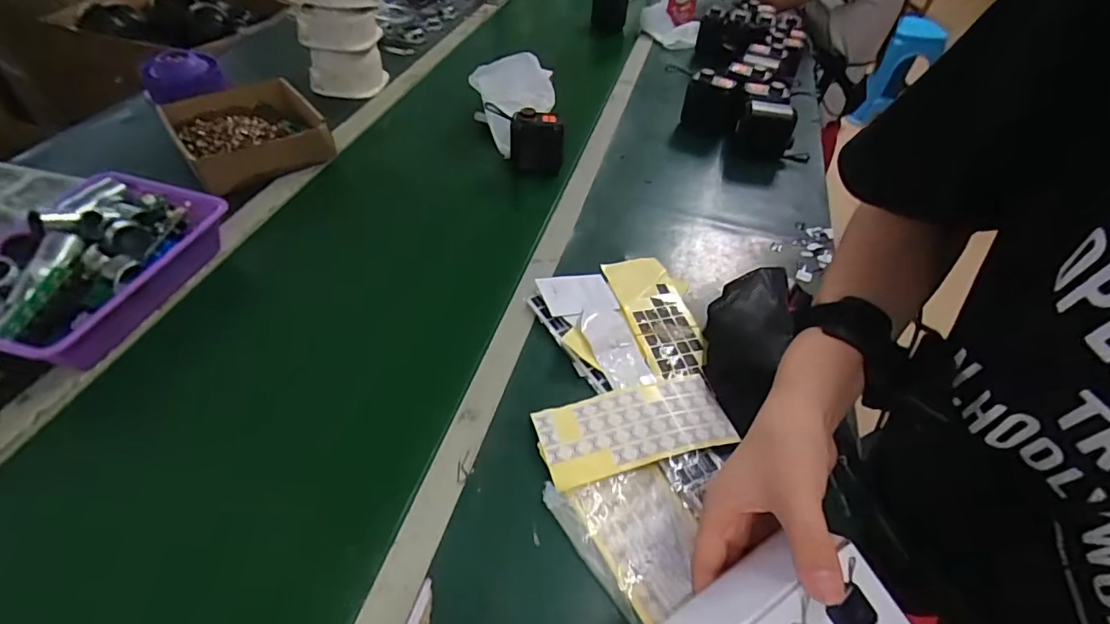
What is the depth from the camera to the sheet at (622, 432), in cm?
56.6
